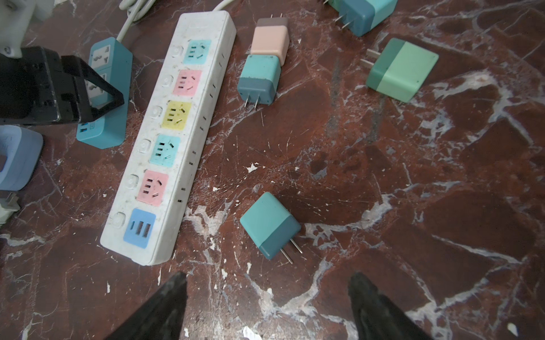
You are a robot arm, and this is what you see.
If the light blue socket block at pixel (267, 221) were shoved straight toward the teal plug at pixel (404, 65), which way would it slide in the camera's view, right or left?
a. right b. left
a
Which side of the teal plug, left or right from the camera's view, is farther from the white power strip for a hand to reach in?
a. right b. left
a
Dragging the white power strip to the right in the image: away from the centre or toward the centre?
a. away from the centre b. toward the centre
b
